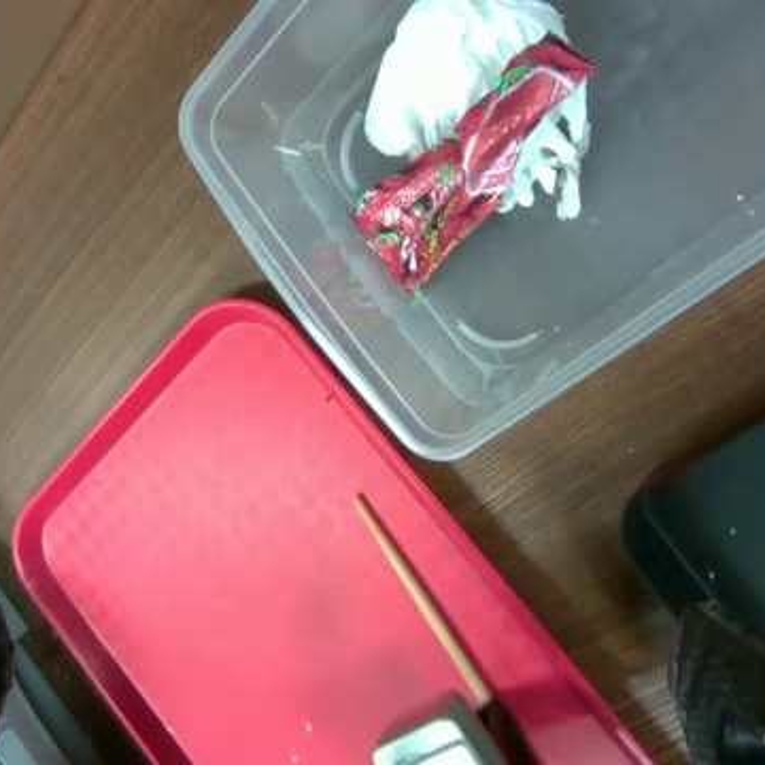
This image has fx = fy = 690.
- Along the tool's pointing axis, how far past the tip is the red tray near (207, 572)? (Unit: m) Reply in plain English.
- In the gripper's forward direction, the gap from the tips to the red tray near (207, 572) measures 0.284 m.
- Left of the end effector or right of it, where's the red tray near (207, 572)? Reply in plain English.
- To bring the tool in line with the red tray near (207, 572), nudge it left.
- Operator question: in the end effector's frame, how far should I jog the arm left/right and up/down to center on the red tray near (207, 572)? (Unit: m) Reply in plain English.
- To line the gripper up with the red tray near (207, 572) in its own frame, it should move 0.088 m to the left and 0.230 m down.
